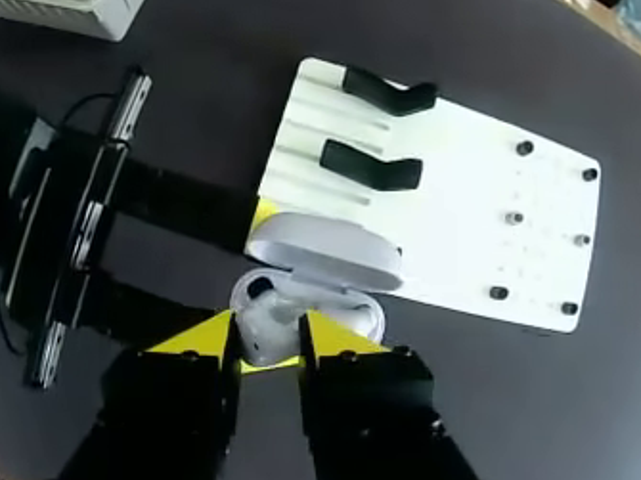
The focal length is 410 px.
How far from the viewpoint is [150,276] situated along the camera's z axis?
0.281 m

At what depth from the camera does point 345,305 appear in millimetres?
125

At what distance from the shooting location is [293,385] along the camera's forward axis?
287 mm

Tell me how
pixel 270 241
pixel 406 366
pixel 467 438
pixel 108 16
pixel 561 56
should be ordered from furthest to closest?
1. pixel 561 56
2. pixel 467 438
3. pixel 108 16
4. pixel 270 241
5. pixel 406 366

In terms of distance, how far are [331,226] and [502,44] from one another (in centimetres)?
31.6

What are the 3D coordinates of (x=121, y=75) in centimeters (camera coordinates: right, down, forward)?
(-16.5, -13.3, 28.6)

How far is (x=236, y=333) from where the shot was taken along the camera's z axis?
108 millimetres

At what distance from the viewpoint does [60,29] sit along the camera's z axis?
28.1 cm

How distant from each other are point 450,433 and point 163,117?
345 mm

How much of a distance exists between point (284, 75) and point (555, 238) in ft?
0.873

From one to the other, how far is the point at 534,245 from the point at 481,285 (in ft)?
0.198

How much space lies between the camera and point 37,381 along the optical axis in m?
0.122

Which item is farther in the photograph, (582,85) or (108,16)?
(582,85)

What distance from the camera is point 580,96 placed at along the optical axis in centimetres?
32.5

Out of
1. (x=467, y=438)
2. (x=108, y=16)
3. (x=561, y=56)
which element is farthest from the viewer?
(x=561, y=56)

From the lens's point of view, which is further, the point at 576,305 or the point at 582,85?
the point at 582,85

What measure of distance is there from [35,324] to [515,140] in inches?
13.61

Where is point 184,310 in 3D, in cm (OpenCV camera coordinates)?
(-4.6, 2.5, 13.3)

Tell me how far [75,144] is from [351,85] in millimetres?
204

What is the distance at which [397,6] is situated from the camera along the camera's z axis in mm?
312

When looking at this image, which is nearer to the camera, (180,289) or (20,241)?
(20,241)

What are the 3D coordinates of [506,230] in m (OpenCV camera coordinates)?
(0.149, -0.003, 0.302)

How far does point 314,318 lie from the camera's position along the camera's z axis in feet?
0.352
